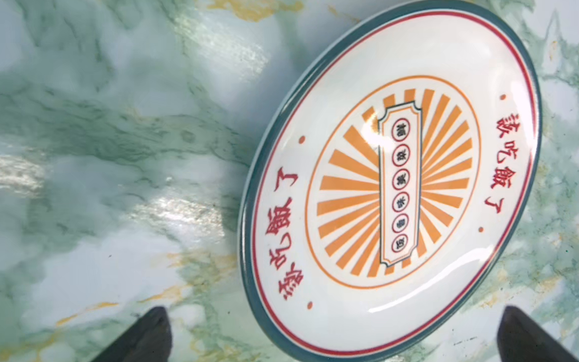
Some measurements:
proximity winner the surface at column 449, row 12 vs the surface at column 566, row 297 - The surface at column 449, row 12.
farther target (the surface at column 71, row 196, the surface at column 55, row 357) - The surface at column 55, row 357.
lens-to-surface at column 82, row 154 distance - 12.0cm.
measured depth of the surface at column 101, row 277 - 14.0cm.
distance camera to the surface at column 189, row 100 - 12.4cm.
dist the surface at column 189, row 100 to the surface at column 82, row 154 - 3.8cm.
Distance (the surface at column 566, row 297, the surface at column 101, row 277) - 40.3cm.
